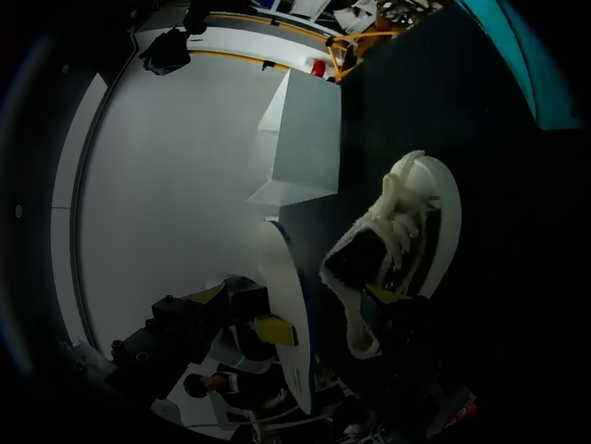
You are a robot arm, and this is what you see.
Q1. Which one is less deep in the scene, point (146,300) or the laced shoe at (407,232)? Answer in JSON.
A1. {"estimate": "laced shoe at (407,232)"}

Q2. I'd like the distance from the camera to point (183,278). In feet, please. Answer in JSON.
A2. {"estimate_ft": 4.2}

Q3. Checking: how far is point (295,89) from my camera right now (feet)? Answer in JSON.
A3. {"estimate_ft": 1.2}

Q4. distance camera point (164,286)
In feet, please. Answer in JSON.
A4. {"estimate_ft": 3.9}

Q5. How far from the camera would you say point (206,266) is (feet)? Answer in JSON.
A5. {"estimate_ft": 4.4}

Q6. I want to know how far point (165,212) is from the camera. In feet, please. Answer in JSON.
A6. {"estimate_ft": 4.1}

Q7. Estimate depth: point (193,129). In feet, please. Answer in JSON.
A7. {"estimate_ft": 4.3}

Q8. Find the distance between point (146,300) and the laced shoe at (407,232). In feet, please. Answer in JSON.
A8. {"estimate_ft": 5.7}

